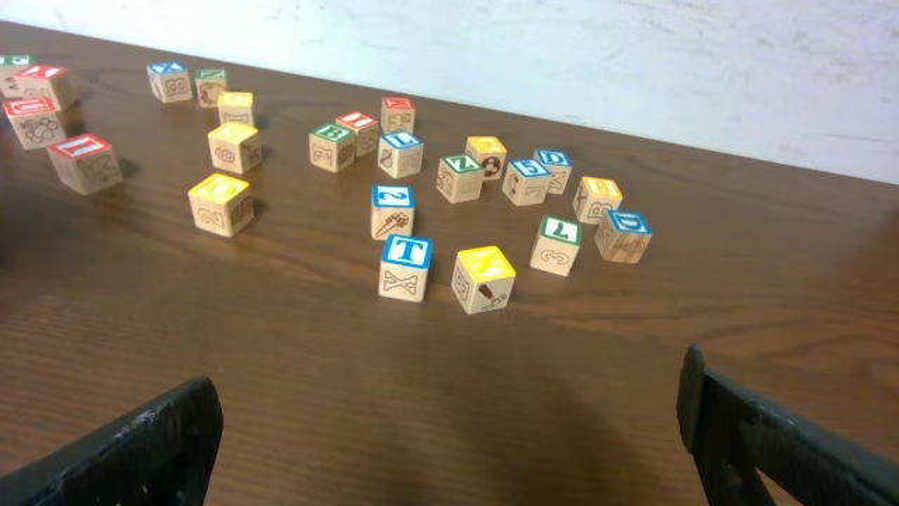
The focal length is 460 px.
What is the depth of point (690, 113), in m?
0.55
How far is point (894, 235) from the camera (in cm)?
45.8
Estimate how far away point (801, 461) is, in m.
0.06
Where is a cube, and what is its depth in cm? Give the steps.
Position in the image: (482, 273)
Opposite edges: (478, 247), (488, 310)
Size in the image = sqrt((488 - 478)**2 + (310 - 247)**2) = 64 px
True size ~ 4.1 cm
Distance = focal length * true size / size in the image = 460 * 4.1 / 64 = 29.5 cm
